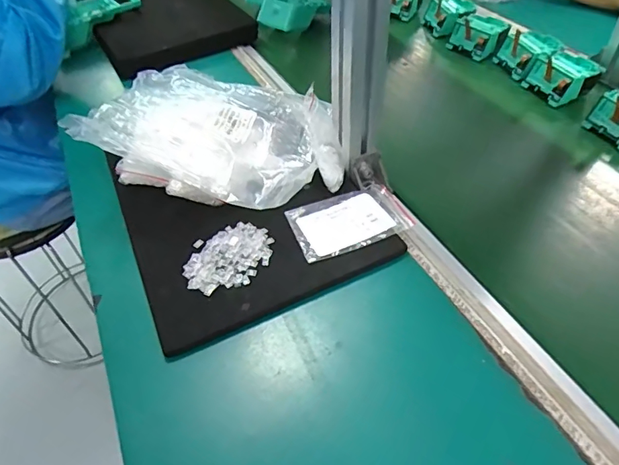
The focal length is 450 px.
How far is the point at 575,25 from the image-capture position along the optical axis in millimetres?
885

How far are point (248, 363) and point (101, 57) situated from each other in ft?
2.541

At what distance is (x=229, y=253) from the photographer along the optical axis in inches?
17.97

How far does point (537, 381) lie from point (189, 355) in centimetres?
29.1

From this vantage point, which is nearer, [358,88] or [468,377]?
[468,377]

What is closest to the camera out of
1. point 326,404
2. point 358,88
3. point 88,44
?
point 326,404

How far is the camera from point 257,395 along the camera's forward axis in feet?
1.210

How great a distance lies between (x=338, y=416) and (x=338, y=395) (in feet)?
0.055

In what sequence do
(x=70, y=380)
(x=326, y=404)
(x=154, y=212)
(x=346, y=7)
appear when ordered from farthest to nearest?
1. (x=70, y=380)
2. (x=154, y=212)
3. (x=346, y=7)
4. (x=326, y=404)

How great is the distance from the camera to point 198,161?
19.24 inches

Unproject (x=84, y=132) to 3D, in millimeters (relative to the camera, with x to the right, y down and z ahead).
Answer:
(-235, -104, 474)

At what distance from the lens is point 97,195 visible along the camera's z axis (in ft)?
1.728

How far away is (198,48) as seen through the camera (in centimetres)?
74.5

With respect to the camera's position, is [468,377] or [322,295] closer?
[468,377]

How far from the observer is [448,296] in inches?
16.69

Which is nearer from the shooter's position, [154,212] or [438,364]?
[438,364]

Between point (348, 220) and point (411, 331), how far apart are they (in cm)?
13.9

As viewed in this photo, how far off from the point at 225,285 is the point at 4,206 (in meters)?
0.666

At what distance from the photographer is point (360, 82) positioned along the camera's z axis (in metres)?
0.455

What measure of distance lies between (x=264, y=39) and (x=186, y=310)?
0.620 metres

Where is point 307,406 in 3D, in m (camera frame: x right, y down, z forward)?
(-0.002, 0.139, 0.361)

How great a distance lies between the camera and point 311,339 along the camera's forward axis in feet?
1.306

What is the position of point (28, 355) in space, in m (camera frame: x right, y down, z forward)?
(-0.815, 0.357, 1.315)
